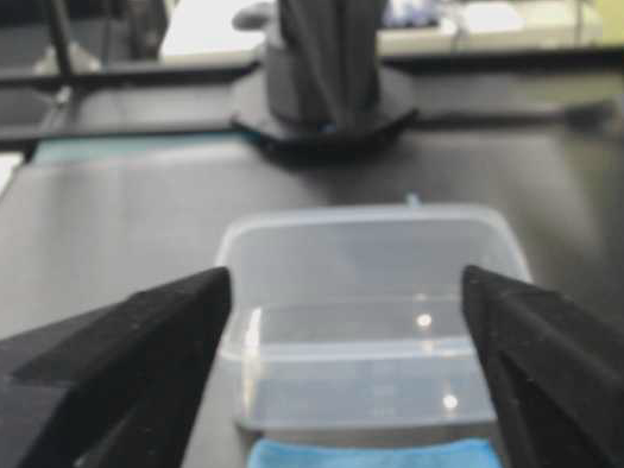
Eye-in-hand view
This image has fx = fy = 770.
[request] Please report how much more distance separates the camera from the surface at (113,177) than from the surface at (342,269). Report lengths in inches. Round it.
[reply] about 7 inches
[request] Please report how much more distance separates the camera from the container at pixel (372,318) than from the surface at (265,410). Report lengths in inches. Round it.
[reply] about 4 inches
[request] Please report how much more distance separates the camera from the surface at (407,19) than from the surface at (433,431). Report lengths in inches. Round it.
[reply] about 26 inches
